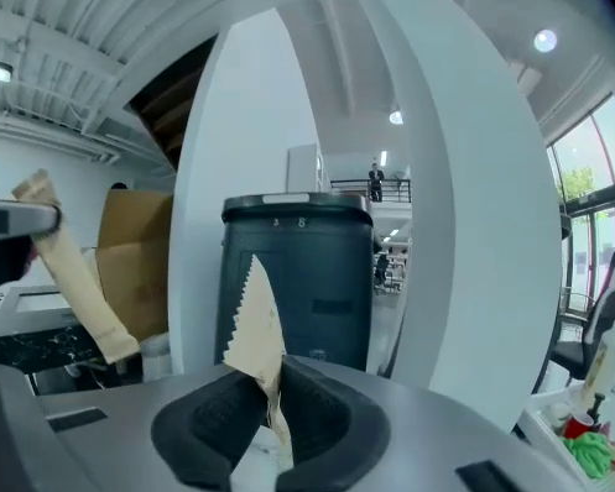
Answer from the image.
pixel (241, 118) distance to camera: 98 cm.
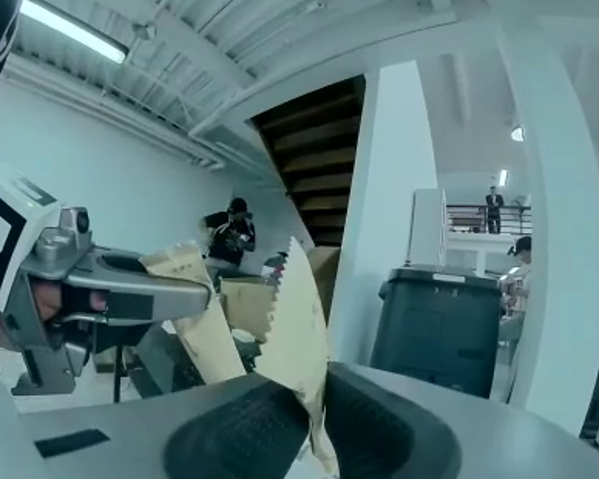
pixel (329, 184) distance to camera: 260 cm.
